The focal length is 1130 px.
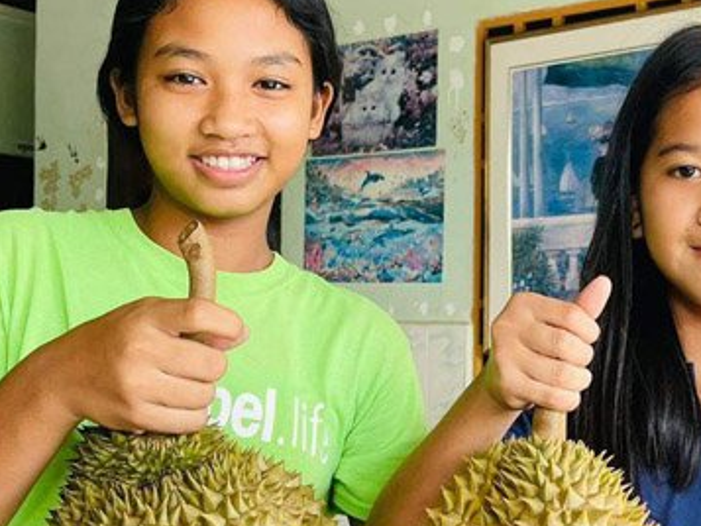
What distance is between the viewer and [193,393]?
0.73m

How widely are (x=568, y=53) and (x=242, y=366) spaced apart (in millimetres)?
1935

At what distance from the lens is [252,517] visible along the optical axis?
799mm

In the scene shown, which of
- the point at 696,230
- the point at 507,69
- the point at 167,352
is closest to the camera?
the point at 167,352

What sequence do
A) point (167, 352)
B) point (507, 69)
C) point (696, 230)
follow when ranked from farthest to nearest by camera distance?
point (507, 69), point (696, 230), point (167, 352)

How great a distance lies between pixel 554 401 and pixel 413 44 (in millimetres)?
2390

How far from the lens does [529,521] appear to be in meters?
0.75

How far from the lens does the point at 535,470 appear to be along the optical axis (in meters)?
0.77

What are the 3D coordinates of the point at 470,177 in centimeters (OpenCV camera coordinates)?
(31, -22, 291)

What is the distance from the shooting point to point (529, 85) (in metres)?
2.79

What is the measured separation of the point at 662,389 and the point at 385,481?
0.25 meters

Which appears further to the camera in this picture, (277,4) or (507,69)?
(507,69)

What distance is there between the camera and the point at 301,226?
3.30 metres

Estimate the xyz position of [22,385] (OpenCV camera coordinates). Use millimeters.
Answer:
(-216, 82, 767)

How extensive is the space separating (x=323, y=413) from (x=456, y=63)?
83.2 inches

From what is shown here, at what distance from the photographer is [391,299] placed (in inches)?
121

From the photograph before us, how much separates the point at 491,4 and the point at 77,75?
1.65m

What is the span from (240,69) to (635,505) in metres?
0.46

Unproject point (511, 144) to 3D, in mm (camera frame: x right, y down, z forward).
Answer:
(404, -296, 2830)

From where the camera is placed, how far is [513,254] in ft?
9.21

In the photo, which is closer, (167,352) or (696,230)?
(167,352)

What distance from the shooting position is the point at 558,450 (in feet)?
2.55

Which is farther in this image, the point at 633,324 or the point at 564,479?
the point at 633,324
